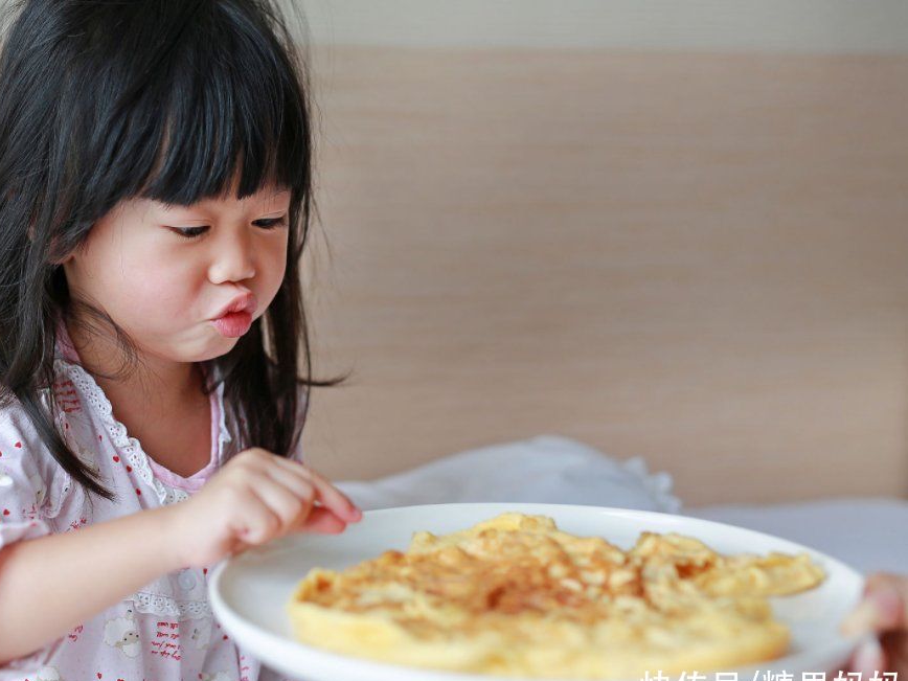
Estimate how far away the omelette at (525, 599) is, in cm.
65.4
